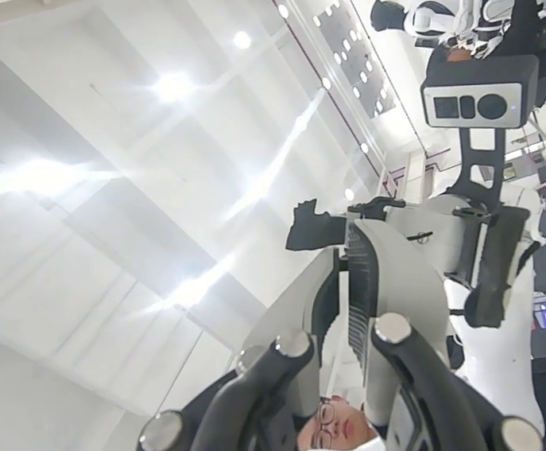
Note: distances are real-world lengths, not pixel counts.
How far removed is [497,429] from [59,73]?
206.29 inches

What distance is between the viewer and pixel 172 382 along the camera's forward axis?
441.4cm

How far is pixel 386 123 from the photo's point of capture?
291.14 inches

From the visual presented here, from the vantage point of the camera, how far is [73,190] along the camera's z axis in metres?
4.49

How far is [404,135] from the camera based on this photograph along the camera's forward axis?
24.337 feet

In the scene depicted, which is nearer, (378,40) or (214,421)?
(214,421)

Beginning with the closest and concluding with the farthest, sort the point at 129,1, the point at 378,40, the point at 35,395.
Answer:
the point at 35,395 → the point at 129,1 → the point at 378,40

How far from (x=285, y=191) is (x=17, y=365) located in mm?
3859

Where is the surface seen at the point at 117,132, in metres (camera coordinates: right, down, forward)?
(-1.740, -1.070, 4.667)

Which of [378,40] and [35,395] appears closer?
[35,395]

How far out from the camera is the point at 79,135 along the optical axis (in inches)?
175.88

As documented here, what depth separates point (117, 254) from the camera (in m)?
4.53

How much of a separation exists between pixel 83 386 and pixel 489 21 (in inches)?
189.67

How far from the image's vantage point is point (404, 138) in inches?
292.38

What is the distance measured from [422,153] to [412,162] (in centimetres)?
30.0

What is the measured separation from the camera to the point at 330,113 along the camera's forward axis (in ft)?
22.43

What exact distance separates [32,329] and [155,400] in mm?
1424

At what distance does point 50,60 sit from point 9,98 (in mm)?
579

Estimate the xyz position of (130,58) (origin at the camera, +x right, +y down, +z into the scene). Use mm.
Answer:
(-1679, -2064, 4987)

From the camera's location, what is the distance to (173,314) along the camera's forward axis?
15.309 ft

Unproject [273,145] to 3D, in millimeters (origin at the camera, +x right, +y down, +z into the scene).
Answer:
(82, -1265, 5917)

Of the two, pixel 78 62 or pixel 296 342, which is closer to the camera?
pixel 296 342

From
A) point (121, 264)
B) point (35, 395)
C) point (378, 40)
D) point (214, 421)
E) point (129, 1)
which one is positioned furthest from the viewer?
point (378, 40)
